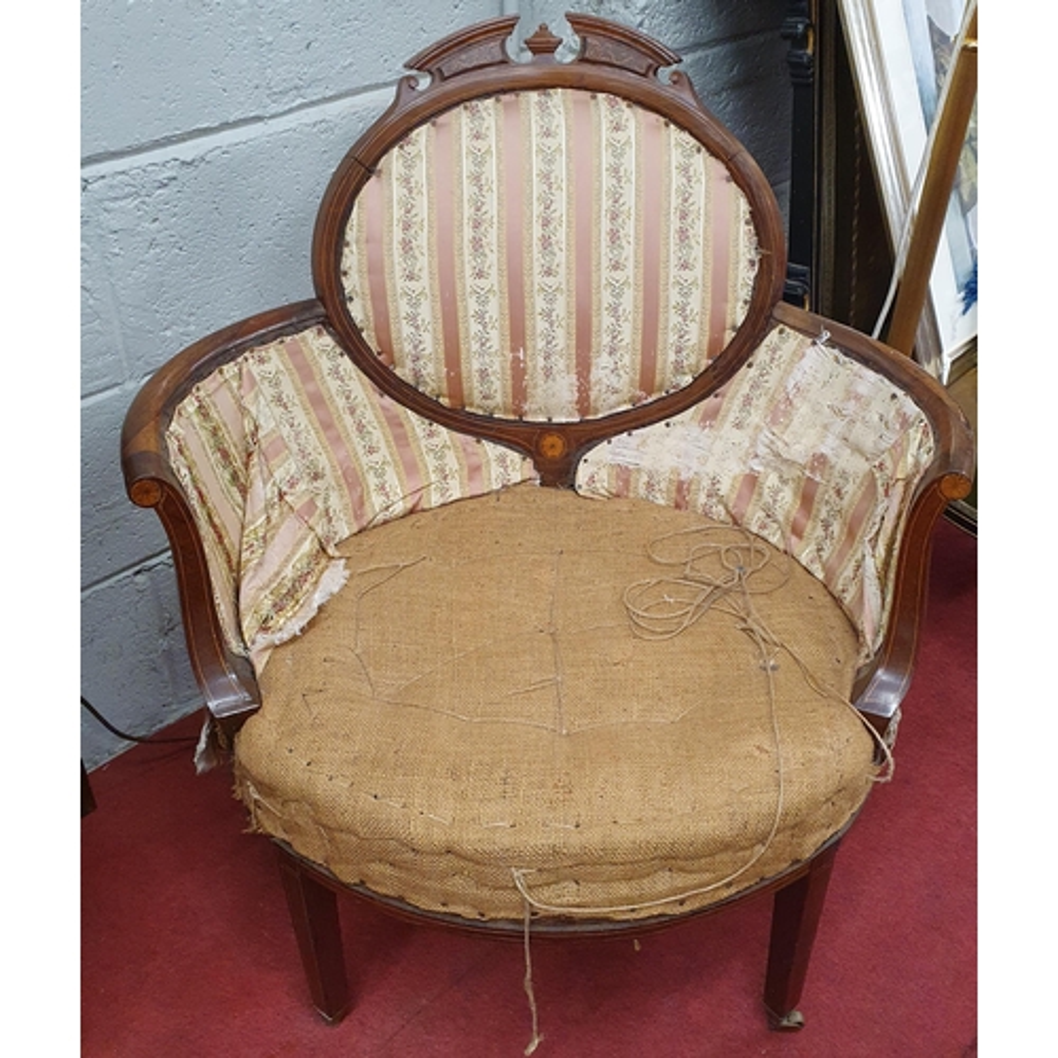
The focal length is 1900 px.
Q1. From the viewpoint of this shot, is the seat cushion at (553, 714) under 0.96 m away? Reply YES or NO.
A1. NO

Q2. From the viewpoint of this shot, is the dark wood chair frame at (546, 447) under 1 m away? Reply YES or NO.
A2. NO

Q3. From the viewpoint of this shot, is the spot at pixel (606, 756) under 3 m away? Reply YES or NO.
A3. YES

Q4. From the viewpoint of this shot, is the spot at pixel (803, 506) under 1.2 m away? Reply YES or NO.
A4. NO

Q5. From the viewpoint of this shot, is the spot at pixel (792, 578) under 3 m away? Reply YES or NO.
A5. YES

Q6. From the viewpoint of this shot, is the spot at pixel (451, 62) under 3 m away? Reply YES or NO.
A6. YES

